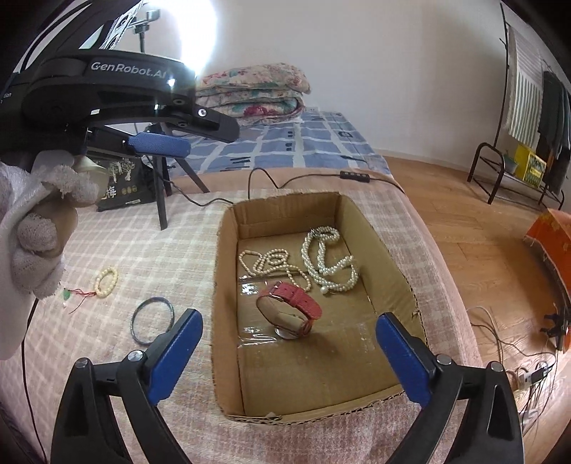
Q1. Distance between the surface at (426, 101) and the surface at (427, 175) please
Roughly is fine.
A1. They're about 58 cm apart.

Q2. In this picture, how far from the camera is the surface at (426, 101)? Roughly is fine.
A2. I'd say 109 cm.

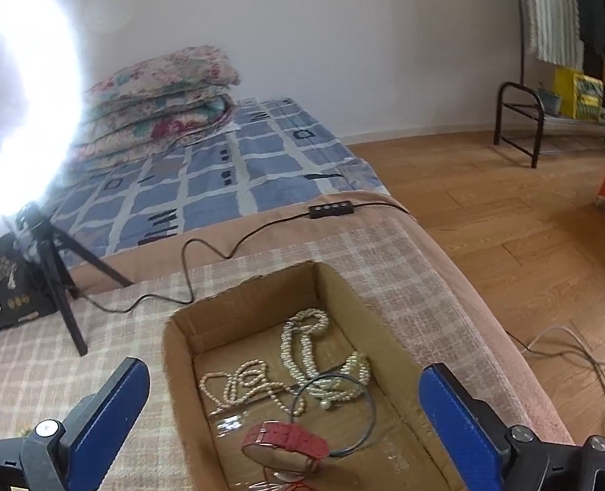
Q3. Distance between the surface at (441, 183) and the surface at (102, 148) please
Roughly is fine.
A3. They're about 127 cm apart.

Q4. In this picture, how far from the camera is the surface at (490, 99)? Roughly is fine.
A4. I'd say 162 cm.

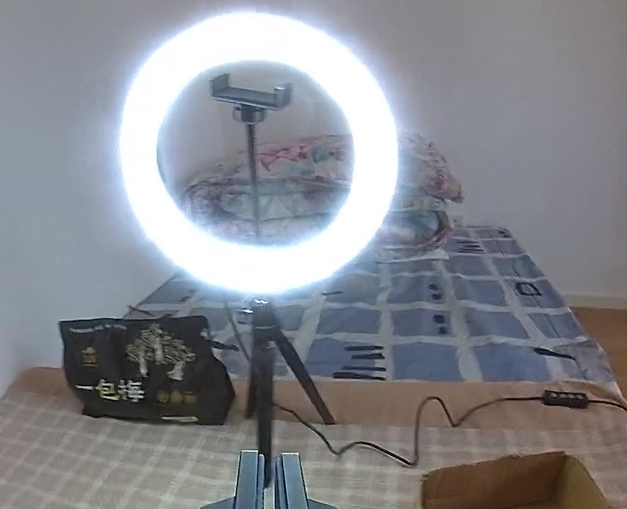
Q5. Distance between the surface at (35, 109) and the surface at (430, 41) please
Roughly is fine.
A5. They're about 127 cm apart.

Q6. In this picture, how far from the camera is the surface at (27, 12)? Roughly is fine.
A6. I'd say 68 cm.

